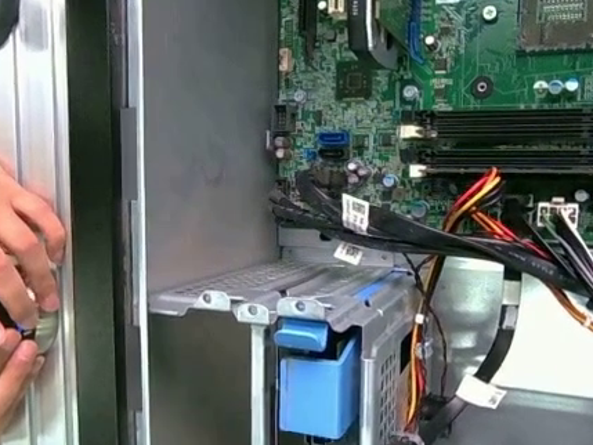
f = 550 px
Along the camera's viewing axis, the point at x=480, y=140 is 28.5 centimeters out.
Relative to the camera, the point at x=496, y=79 sits at a depth of 28.4 centimeters.
In camera coordinates, the point at x=21, y=379 has a depth of 41.5 centimeters.
